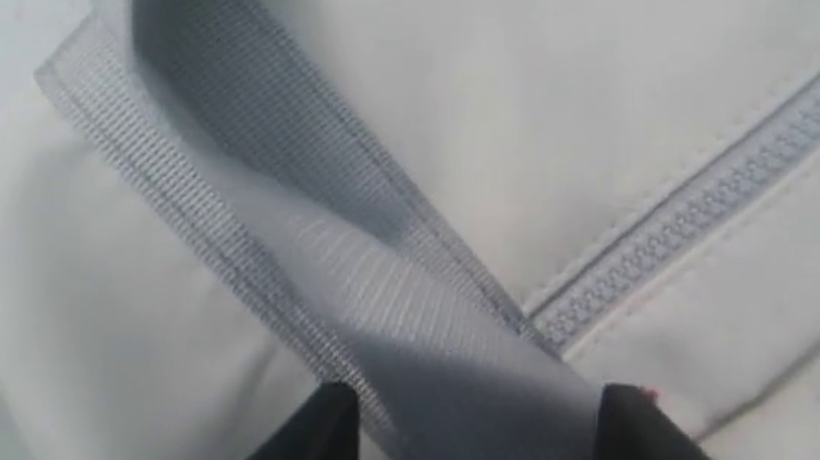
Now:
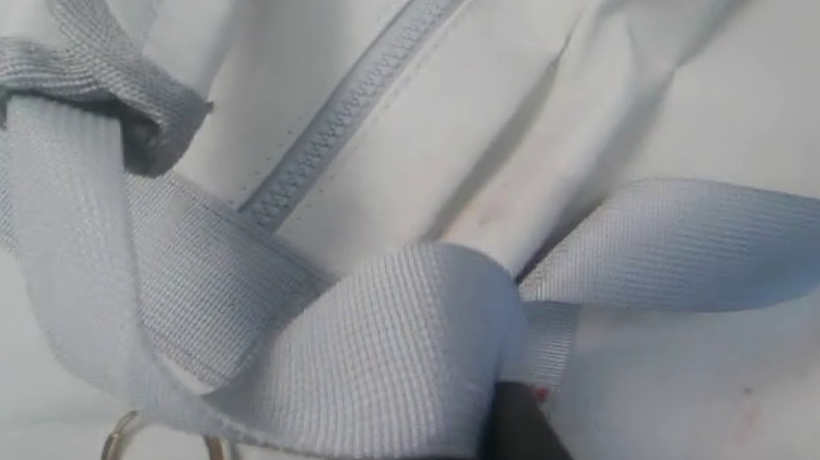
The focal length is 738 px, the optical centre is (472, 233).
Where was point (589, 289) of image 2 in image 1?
out of view
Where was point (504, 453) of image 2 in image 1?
on the gripper
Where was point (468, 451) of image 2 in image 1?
on the gripper
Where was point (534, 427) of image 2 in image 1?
on the gripper
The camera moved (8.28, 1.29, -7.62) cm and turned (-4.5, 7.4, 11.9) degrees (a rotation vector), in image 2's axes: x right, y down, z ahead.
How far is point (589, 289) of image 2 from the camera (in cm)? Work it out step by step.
In image 1: out of view, so can't triangulate
Estimated depth: about 15.6 cm
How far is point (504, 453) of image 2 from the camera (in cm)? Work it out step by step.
In image 1: it moves with the camera, so can't triangulate
Estimated depth: about 9.3 cm
